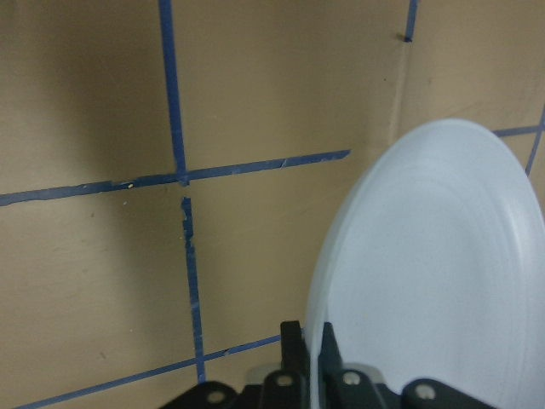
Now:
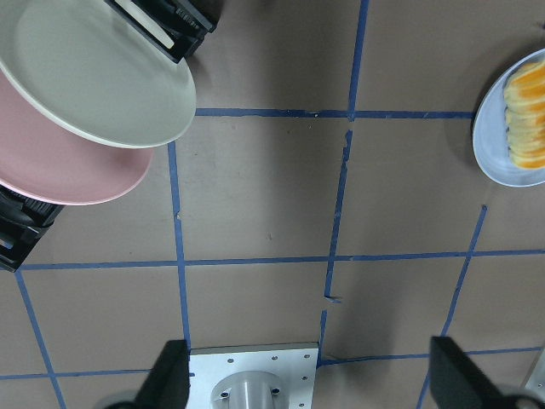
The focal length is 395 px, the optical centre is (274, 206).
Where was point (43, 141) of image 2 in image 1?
out of view
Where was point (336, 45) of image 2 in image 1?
[137, 85]
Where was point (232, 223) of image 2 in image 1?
[36, 353]
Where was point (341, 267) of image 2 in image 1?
[215, 367]
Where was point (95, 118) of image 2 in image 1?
out of view
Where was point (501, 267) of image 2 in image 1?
hidden
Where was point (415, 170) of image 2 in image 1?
[286, 232]
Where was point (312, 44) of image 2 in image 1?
[98, 87]
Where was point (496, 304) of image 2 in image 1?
hidden
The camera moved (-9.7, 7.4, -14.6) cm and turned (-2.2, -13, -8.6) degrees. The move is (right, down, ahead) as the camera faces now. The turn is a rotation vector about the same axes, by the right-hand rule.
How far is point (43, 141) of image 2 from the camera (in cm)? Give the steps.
In image 1: out of view, so can't triangulate
Depth by eye ≈ 39.4 cm
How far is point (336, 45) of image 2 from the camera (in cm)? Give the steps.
In image 1: (137, 85)
Lens distortion: small
Without the rotation = (137, 85) rotated by (2.2, 13, 8.6) degrees = (250, 62)
Disparity in x = 250 - 336 = -86 px
Pixels from centre = 250 - 274 = -24 px
Depth = (focal length · move right - pixels from centre · move ahead) / disparity = (395 · (-9.7) - (-24) · (-14.6)) / (-86) = (-3831.5 - 350.4) / (-86) = -4181.9 / (-86) = 48.6 cm
